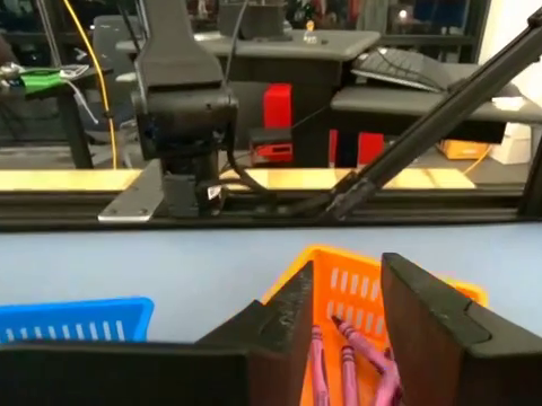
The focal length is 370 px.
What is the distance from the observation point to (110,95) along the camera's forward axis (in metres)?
2.067

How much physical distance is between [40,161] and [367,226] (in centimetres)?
302.2

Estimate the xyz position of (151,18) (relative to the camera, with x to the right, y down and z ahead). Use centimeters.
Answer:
(-10.0, -15.7, 32.0)

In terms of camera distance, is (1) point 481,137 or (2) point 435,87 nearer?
(1) point 481,137

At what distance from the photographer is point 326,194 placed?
0.357 metres

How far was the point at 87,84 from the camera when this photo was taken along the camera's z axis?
6.120 ft

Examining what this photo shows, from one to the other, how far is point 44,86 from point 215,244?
1.606 m

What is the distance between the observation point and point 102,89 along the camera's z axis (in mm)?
1987

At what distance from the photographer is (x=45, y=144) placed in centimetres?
313.9

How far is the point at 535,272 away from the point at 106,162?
218.1 cm

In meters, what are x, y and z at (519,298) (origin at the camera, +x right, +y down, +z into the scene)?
(0.192, 0.074, 0.262)

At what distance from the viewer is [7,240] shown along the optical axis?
355 millimetres

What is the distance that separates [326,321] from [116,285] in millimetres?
166

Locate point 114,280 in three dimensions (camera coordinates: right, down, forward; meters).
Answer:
(-0.123, 0.061, 0.301)

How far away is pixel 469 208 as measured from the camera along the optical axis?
0.372 metres

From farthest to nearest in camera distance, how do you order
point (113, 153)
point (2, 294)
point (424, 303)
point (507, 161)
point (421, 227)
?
1. point (507, 161)
2. point (113, 153)
3. point (421, 227)
4. point (2, 294)
5. point (424, 303)

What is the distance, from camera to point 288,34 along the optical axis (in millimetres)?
728

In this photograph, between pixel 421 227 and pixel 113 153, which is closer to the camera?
pixel 421 227

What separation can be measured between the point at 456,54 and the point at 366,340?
3401 millimetres

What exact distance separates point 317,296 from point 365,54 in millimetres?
654

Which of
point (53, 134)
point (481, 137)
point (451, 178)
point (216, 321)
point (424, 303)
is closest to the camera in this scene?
point (424, 303)

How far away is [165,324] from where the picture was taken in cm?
25.9

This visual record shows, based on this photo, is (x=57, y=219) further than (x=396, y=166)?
Yes
